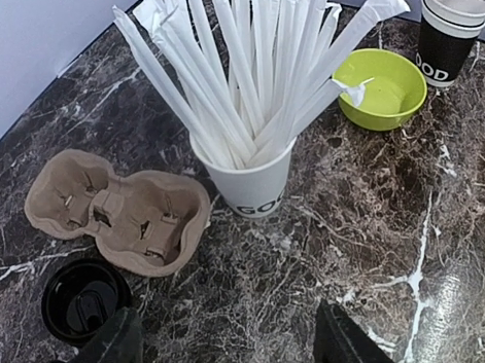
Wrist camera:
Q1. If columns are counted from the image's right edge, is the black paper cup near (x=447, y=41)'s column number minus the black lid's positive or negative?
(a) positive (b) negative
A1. (b)

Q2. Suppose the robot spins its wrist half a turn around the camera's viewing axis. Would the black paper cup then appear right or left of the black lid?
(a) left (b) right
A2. (a)

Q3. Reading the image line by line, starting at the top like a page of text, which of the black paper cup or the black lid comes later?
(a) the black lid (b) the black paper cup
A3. (a)

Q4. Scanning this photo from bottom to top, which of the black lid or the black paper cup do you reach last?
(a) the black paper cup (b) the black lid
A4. (a)

